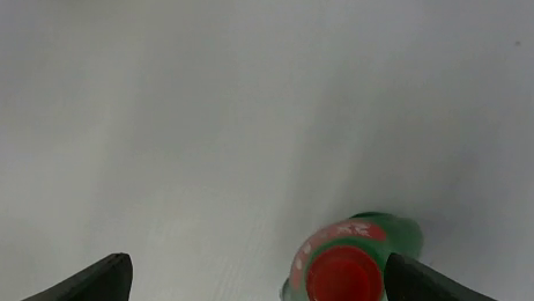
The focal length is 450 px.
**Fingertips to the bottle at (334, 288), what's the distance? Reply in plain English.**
Close to 45 mm.

